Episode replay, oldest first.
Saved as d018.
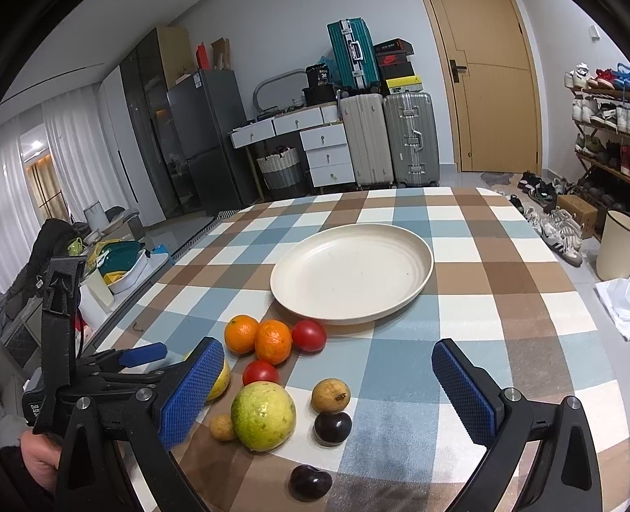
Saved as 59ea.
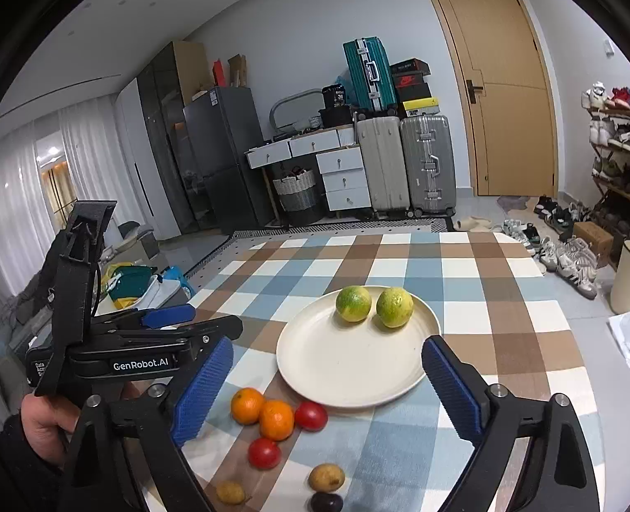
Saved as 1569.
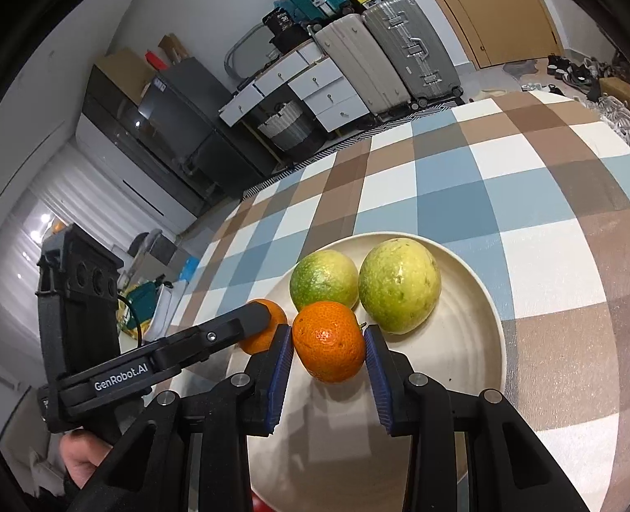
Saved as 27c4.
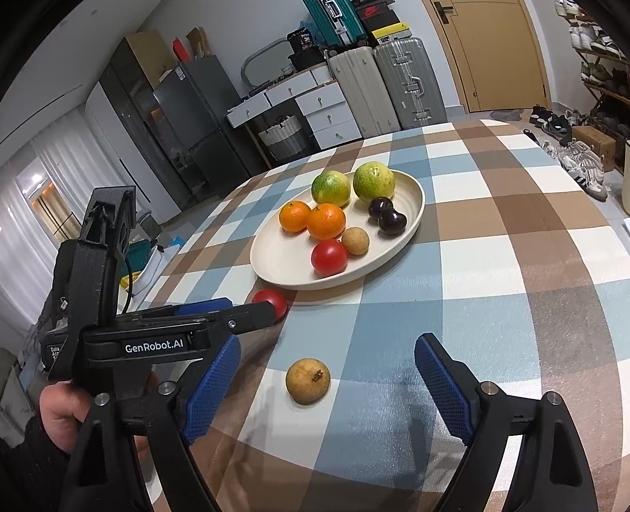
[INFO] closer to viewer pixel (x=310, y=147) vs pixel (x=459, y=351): pixel (x=459, y=351)
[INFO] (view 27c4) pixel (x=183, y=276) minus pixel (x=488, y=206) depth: 20.1 cm
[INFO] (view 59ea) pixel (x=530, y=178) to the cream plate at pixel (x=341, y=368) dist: 280.5 cm
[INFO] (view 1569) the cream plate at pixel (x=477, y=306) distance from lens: 11.9 cm
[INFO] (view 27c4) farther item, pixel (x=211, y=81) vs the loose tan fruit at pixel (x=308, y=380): pixel (x=211, y=81)
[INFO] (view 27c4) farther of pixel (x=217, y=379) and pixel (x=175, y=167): pixel (x=175, y=167)
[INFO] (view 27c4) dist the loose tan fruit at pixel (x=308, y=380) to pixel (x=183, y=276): 36.8 cm
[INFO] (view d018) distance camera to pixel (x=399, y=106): 167.9 cm
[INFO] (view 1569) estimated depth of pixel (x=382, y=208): 25.6 cm
